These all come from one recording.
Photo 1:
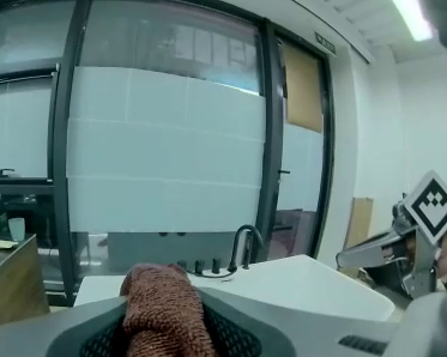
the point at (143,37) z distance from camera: 1096 mm.
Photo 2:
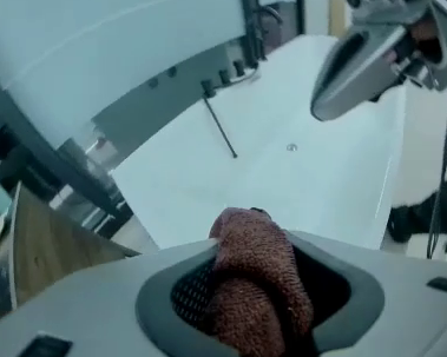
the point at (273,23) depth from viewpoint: 1221 mm.
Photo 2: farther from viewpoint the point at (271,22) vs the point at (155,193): The point at (271,22).
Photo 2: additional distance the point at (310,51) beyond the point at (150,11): 149 mm.
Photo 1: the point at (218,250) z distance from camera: 1424 mm.
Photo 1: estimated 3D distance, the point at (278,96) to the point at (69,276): 2145 mm.
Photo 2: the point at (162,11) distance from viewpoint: 722 mm.
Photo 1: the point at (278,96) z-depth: 1586 mm.
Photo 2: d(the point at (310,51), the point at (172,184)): 1083 mm.
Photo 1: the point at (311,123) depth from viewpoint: 1851 mm.
